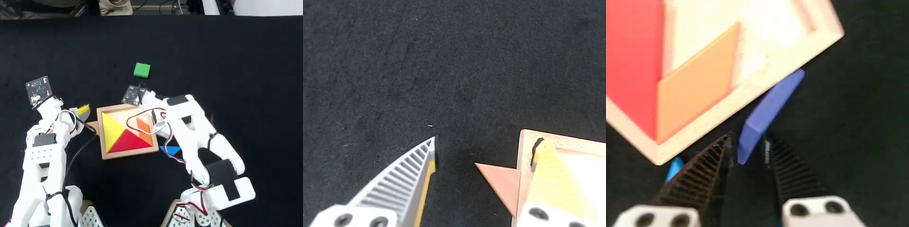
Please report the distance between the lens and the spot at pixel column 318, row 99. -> Approx. 16.2cm.
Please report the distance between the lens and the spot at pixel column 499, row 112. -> Approx. 17.7cm.
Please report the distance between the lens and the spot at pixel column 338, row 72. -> Approx. 16.7cm.
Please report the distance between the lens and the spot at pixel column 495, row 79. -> Approx. 18.3cm.
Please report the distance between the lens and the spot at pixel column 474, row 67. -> Approx. 18.2cm.
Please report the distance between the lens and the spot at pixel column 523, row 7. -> Approx. 19.9cm.
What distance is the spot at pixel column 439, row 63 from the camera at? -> Approx. 17.9cm.
